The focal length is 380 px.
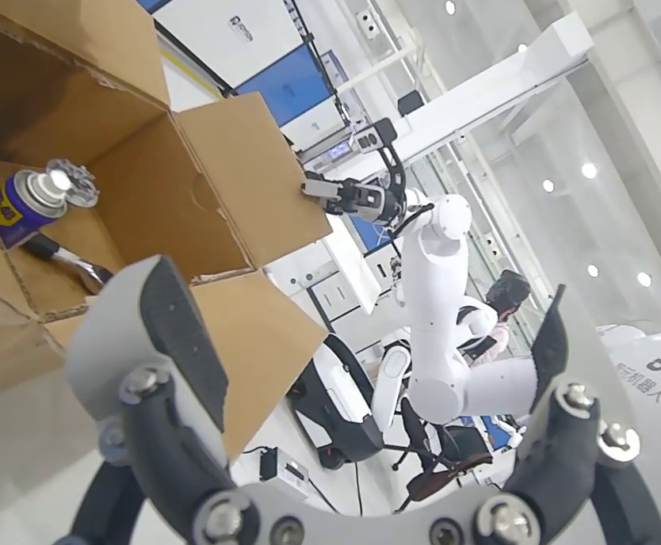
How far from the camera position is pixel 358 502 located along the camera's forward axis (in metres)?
2.24

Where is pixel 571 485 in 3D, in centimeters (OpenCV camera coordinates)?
(4.2, 3.7, 6.1)

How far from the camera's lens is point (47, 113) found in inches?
15.70

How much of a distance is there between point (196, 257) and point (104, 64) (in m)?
0.23

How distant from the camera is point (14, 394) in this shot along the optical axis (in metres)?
0.32

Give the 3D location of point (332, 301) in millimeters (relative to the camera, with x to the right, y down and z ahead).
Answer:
(25, 248, 3280)

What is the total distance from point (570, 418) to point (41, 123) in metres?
0.52

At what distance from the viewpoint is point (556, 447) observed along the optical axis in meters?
0.07

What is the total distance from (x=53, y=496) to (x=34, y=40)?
36.5 cm

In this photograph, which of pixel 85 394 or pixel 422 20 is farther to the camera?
pixel 422 20

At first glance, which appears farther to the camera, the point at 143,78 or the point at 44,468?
the point at 143,78

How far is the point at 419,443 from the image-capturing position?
2646mm

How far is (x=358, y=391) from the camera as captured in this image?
2170 millimetres

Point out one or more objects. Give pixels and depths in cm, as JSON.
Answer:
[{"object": "can", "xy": [26, 200], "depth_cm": 32.5}]

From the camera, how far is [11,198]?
32.3 cm

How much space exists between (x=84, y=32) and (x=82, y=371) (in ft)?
1.34

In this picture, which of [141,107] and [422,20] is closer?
[141,107]

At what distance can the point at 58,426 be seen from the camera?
13.13 inches
